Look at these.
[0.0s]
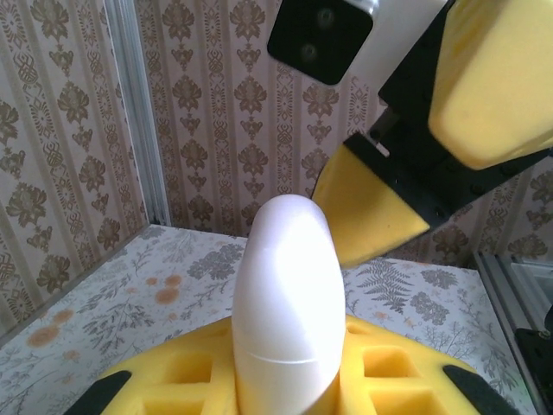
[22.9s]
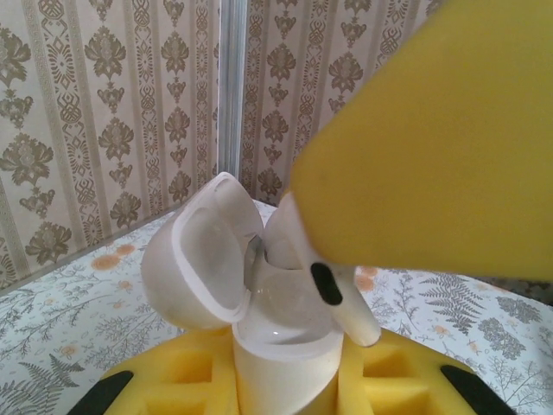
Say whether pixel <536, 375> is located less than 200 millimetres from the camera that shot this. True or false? False.
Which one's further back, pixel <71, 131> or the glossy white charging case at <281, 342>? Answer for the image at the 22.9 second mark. Pixel <71, 131>.
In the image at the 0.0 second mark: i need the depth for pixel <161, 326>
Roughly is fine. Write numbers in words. Five hundred fourteen millimetres.
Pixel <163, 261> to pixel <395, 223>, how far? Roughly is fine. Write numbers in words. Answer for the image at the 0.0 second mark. Five hundred ninety-four millimetres.
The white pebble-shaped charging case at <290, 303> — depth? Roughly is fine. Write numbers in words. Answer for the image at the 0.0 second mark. Fifty-five millimetres.
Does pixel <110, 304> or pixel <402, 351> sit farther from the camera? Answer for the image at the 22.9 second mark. Pixel <110, 304>.
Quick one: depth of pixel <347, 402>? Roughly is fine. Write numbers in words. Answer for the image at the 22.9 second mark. Fifty-four millimetres.
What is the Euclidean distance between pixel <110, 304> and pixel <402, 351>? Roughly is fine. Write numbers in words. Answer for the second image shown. Four hundred seventy-two millimetres.
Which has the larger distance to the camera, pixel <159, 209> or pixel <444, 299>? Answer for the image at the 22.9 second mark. Pixel <159, 209>.
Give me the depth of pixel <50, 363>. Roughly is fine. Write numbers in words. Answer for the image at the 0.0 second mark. Four hundred fifty-five millimetres.
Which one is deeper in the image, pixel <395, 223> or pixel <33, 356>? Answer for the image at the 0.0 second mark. Pixel <33, 356>.
